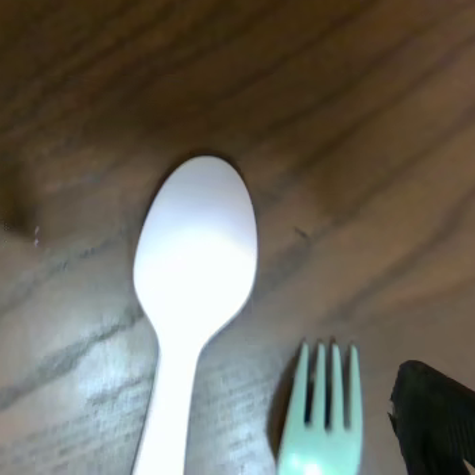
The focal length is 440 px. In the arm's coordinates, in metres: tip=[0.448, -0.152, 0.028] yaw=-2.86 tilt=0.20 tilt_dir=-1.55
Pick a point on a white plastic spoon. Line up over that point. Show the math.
White plastic spoon: pixel (194, 271)
Where the gripper would land: (176, 324)
Error right in the image ≈ 0.005 m
Error up in the image ≈ 0.017 m
Image right, in the arm's axes = (cos(yaw), sin(yaw)) = (cos(-2.86), sin(-2.86)) = (-0.961, -0.278)
Image up, in the arm's axes = (-sin(yaw), cos(yaw)) = (0.278, -0.961)
Move = error right × image right + error up × image up = 0.005 × (-0.961, -0.278) + 0.017 × (0.278, -0.961) = (0.000, -0.018) m
Goal = tip + move = (0.448, -0.152) + (0.000, -0.018) = (0.448, -0.170) m
Distance to move = √(0.000² + (-0.018)²) = 0.018 m
Lined up before the move (within 0.02 m)? 0.018 < 0.02, so yes
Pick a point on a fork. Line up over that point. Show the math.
Fork: pixel (320, 447)
Where the gripper would land: (176, 324)
Error right in the image ≈ 0.044 m
Error up in the image ≈ -0.039 m
Image right, in the arm's axes = (cos(yaw), sin(yaw)) = (cos(-2.86), sin(-2.86)) = (-0.961, -0.278)
Image up, in the arm's axes = (-sin(yaw), cos(yaw)) = (0.278, -0.961)
Move = error right × image right + error up × image up = 0.044 × (-0.961, -0.278) + (-0.039) × (0.278, -0.961) = (-0.053, 0.025) m
Goal = tip + move = (0.448, -0.152) + (-0.053, 0.025) = (0.395, -0.127) m
Distance to move = √((-0.053)² + 0.025²) = 0.059 m
Lined up before the move (within 0.02 m)? 0.059 ≥ 0.02, so no
